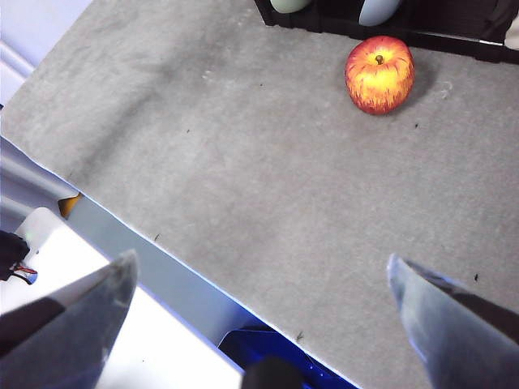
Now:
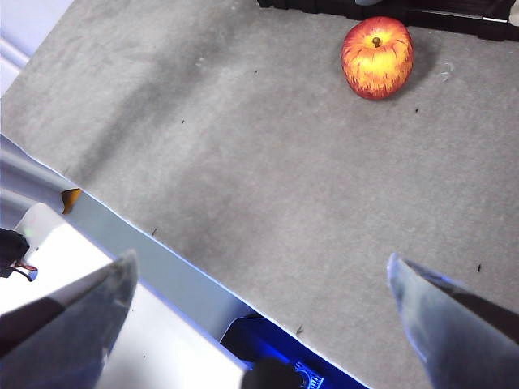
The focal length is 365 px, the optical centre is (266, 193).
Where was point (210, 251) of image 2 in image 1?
[212, 257]
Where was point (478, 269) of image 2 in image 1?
[476, 278]
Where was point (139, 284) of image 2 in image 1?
[139, 286]
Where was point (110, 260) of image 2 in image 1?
[110, 261]
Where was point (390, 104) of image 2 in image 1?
[391, 119]
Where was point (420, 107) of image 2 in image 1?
[420, 122]
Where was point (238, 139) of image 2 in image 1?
[242, 149]
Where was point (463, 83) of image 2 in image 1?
[461, 100]
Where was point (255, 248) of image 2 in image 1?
[256, 255]
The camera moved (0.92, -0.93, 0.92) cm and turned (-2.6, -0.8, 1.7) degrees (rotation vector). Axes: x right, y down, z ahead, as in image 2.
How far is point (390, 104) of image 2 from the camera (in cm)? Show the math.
Match in image 1: (391, 119)
Lens distortion: small
Without the rotation = (391, 119) rotated by (2.6, 0.8, -1.7) degrees = (396, 97)
Parallax in y = 97 - 104 = -7 px, too small to triangulate
Estimated depth ≈ 38.8 cm
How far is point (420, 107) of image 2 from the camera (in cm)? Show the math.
Match in image 1: (420, 122)
Lens distortion: small
Without the rotation = (420, 122) rotated by (2.6, 0.8, -1.7) degrees = (425, 99)
Parallax in y = 99 - 107 = -8 px, too small to triangulate
Estimated depth ≈ 37.3 cm
